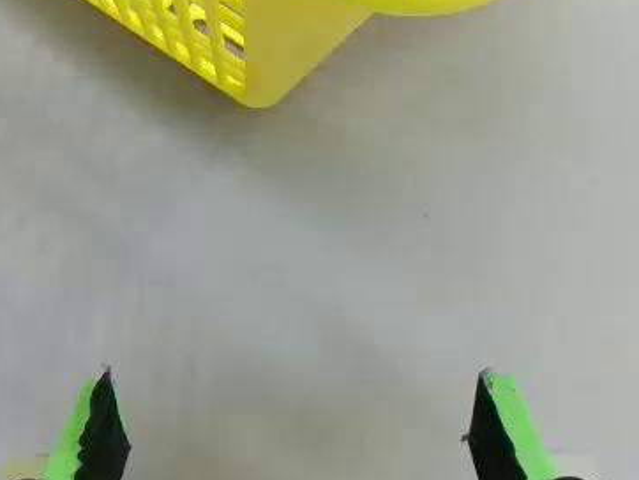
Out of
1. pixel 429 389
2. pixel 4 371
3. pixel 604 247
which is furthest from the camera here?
pixel 604 247

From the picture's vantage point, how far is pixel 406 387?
0.259m

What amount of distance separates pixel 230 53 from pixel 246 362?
121 millimetres

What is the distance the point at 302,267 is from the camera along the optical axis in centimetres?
25.6

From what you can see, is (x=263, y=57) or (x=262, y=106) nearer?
(x=263, y=57)

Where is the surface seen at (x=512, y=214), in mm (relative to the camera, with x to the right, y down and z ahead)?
(86, -11, 275)

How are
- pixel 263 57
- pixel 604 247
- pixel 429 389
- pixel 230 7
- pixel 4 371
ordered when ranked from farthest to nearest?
pixel 604 247
pixel 429 389
pixel 4 371
pixel 263 57
pixel 230 7

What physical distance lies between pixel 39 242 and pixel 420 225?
0.156 m

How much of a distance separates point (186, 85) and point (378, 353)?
136 mm

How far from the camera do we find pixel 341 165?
26.4 centimetres

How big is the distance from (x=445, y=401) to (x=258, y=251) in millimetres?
100

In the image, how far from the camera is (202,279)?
0.249 meters

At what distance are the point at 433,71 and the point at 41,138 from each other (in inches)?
6.75

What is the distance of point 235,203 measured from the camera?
0.835 ft

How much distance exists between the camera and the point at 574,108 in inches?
11.34

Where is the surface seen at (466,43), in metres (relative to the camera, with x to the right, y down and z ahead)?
(0.069, -0.090, 0.281)

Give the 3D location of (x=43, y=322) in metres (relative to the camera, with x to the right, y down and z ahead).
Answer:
(-0.108, 0.034, 0.236)

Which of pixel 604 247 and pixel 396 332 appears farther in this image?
pixel 604 247

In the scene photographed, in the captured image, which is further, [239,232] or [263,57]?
[239,232]

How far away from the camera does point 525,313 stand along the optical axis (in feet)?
0.892

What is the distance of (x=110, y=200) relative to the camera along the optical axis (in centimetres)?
24.6

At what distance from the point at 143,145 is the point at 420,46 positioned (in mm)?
129

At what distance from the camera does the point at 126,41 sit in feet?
0.832
